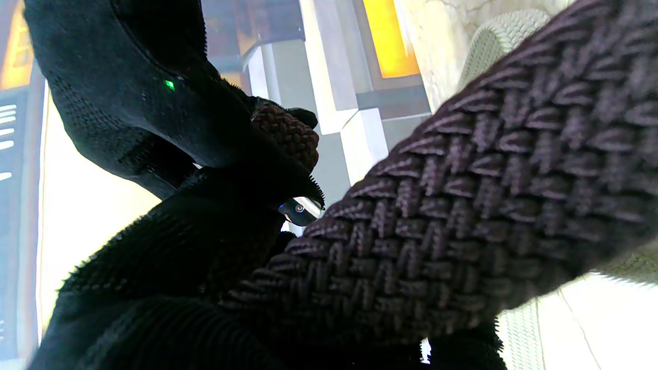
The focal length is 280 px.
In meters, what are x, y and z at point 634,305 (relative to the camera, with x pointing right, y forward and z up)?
(0.189, 0.166, -0.067)

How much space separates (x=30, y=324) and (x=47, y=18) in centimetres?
53.8

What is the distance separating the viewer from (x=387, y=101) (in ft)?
1.521

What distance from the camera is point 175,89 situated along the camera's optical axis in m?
0.077

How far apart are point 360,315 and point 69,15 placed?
0.104 meters

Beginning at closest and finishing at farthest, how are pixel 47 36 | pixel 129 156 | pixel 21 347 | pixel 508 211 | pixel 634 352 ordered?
pixel 508 211, pixel 47 36, pixel 129 156, pixel 634 352, pixel 21 347

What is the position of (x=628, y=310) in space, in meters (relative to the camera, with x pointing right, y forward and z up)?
(0.191, 0.170, -0.072)

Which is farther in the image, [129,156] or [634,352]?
[634,352]

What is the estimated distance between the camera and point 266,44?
1.570 feet

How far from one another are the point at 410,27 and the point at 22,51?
70.0 cm

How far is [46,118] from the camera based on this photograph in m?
0.469

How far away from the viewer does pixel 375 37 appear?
0.483 metres

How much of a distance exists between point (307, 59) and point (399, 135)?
200mm

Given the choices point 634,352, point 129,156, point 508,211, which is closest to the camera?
point 508,211

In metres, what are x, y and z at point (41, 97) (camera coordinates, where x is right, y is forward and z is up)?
(-0.485, 0.479, 0.169)

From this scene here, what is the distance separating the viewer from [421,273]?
54mm

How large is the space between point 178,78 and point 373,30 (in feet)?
1.640

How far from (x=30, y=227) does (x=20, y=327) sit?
14.6 cm

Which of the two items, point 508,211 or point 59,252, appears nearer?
point 508,211

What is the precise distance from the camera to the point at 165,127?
83mm

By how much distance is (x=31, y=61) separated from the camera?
0.498 metres

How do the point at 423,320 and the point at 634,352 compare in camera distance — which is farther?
the point at 634,352

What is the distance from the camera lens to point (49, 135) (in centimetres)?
46.1
